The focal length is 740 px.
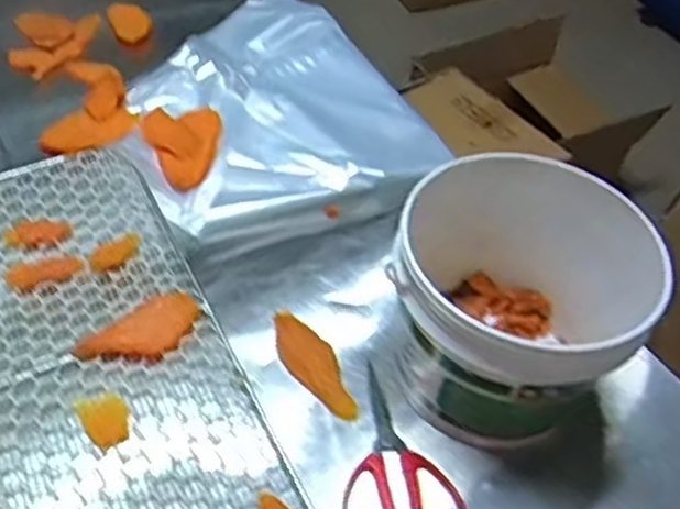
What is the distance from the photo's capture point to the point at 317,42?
1000 mm

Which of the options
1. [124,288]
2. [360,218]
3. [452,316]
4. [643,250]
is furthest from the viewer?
[360,218]

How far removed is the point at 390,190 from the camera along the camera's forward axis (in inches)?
33.47

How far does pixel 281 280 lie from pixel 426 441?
8.23 inches

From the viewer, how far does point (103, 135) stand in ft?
2.765

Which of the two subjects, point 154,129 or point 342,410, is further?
point 154,129

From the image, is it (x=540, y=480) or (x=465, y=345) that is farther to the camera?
(x=540, y=480)

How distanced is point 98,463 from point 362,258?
1.088 ft

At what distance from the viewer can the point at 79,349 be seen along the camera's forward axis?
2.216 feet

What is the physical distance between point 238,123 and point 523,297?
388 mm

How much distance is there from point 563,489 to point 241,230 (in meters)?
0.389

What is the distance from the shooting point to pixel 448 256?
763 millimetres

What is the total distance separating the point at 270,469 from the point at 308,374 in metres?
0.098

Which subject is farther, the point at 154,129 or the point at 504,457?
the point at 154,129

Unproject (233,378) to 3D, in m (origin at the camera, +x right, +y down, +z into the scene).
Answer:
(-0.099, 0.114, 0.691)

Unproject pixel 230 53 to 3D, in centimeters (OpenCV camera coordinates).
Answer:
(-14.6, -26.9, 96.7)

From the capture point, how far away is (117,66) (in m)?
0.951

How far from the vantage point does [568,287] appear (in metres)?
0.712

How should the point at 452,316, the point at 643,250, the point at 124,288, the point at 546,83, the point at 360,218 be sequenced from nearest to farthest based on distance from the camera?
the point at 452,316
the point at 643,250
the point at 124,288
the point at 360,218
the point at 546,83

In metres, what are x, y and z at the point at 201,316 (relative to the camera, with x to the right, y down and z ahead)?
(-0.134, 0.059, 0.716)

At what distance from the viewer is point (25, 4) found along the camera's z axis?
1.019 m

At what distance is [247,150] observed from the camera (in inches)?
34.32

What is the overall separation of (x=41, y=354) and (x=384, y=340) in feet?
1.064
